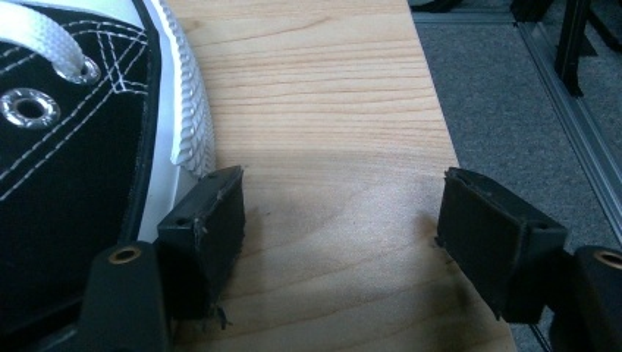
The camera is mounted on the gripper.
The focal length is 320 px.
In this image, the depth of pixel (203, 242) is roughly 6.3 centimeters.
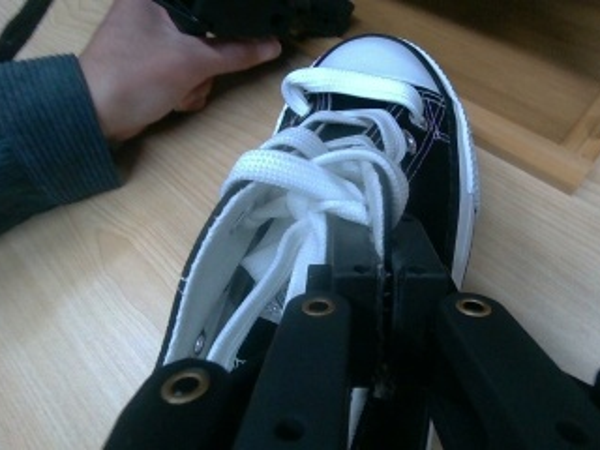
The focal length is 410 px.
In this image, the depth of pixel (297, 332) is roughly 6.6 centimeters.
